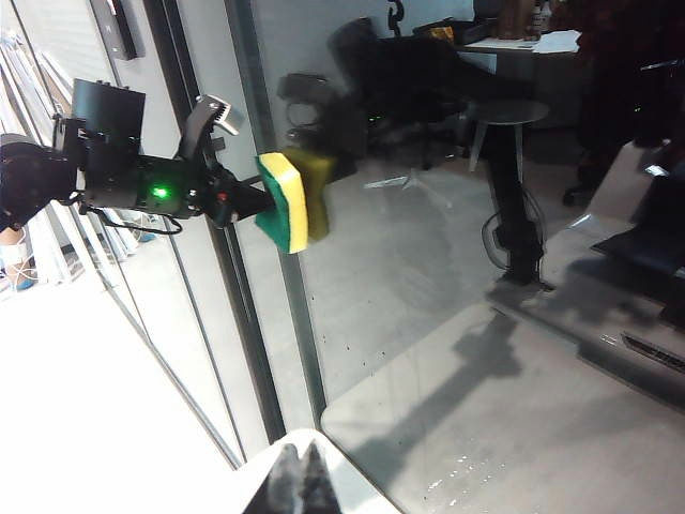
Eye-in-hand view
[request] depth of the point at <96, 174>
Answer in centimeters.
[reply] Roughly 43.9 centimeters.
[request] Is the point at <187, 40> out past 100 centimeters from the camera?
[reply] no
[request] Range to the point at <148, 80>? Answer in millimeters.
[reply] Its depth is about 684 millimeters.
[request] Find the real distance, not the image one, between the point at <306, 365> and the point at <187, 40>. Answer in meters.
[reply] Estimated: 0.568 meters.
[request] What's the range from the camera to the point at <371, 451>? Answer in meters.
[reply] 0.783 meters from the camera.
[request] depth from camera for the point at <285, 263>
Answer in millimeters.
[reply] It's about 779 millimeters away.
